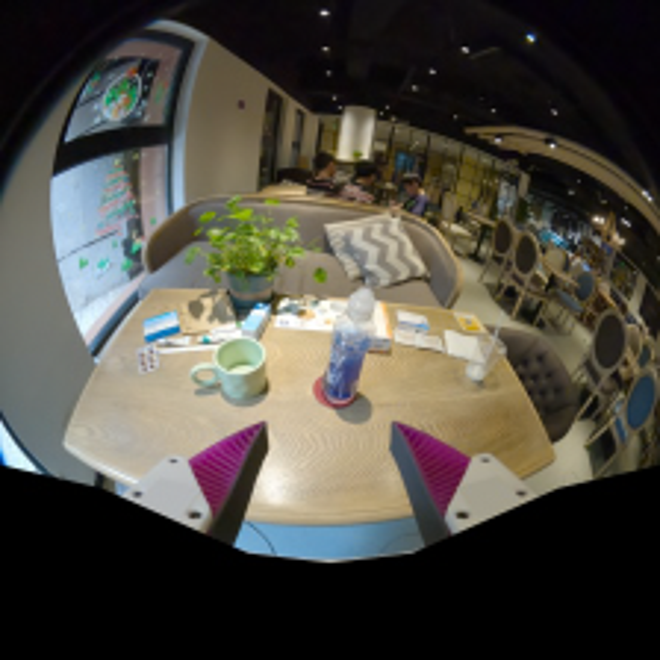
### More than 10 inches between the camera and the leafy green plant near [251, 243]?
Yes

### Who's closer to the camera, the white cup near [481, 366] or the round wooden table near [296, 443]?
round wooden table

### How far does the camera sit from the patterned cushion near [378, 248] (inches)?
54.8

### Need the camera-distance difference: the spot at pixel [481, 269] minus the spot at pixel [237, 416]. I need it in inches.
120.0

